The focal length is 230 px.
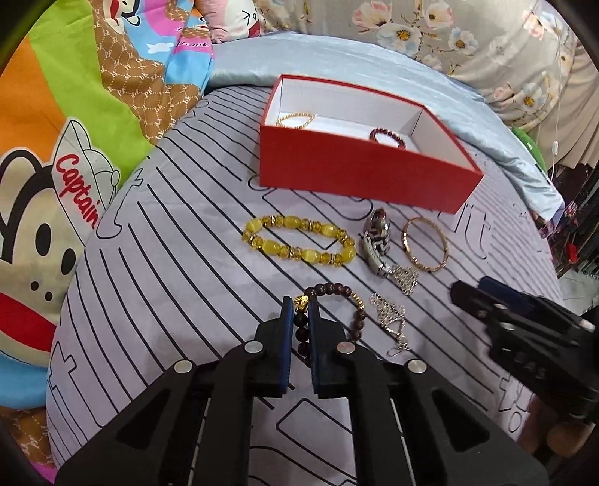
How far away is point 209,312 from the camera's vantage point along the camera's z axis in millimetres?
142

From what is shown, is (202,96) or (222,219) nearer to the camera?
(222,219)

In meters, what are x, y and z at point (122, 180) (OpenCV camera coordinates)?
(-0.203, -0.071, 0.199)

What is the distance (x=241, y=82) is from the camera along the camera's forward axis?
13.86 inches

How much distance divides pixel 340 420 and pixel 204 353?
0.319ft

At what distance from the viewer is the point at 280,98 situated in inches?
11.35

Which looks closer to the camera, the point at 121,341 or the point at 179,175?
the point at 121,341

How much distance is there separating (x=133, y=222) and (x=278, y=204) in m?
0.136

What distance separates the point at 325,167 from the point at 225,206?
92mm

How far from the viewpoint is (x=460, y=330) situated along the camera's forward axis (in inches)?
6.03

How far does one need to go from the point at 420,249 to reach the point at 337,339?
0.506 ft

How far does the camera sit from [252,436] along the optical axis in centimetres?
10.1

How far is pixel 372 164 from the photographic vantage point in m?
0.182

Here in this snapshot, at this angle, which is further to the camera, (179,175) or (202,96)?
(202,96)

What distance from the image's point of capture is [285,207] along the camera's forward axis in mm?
200

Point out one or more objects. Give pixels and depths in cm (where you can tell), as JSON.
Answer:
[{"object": "striped bedsheet", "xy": [169, 284], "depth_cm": 14.7}, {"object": "dark beaded bracelet", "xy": [333, 292]}, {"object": "striped grey bedspread", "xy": [157, 262], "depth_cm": 15.4}, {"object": "red box", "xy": [359, 176], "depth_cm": 19.5}]

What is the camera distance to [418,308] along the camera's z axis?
0.162m

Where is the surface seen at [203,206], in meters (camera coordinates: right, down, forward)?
(-0.084, -0.032, 0.189)
